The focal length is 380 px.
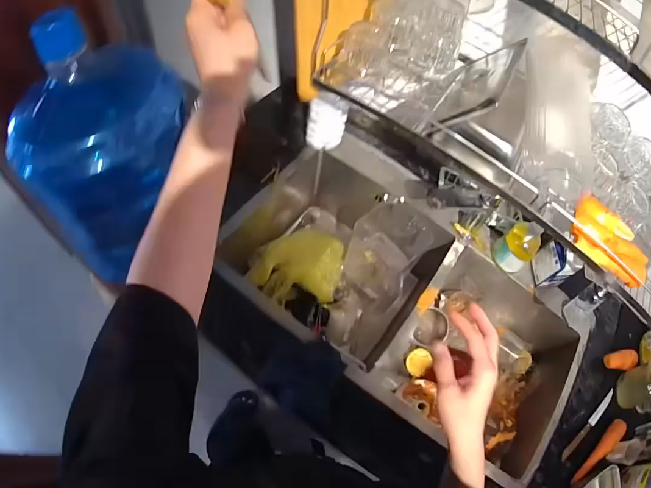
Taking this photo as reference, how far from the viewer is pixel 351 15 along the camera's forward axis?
1.881ft

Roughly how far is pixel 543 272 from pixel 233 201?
70.3 cm

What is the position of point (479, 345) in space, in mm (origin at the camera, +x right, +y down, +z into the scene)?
(164, 105, 358)

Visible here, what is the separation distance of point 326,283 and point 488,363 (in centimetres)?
55.8

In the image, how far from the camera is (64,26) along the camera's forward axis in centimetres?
28.4

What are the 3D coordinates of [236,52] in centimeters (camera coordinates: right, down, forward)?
(-6.6, -15.3, 26.5)

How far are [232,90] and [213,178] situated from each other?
0.244 feet

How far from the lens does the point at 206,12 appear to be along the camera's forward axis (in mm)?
254

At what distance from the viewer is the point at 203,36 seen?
259 mm

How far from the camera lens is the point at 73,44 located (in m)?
0.309

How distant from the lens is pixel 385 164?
86.0 cm

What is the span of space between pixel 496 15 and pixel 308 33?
14.43 inches

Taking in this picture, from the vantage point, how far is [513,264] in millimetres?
726

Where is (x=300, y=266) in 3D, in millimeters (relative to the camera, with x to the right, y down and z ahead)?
(-59, 54, 885)

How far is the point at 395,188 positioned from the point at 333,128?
0.192 meters

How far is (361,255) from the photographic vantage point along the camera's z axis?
3.046 ft

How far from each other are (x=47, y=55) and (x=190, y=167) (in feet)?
0.833

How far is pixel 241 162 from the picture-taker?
2.548ft
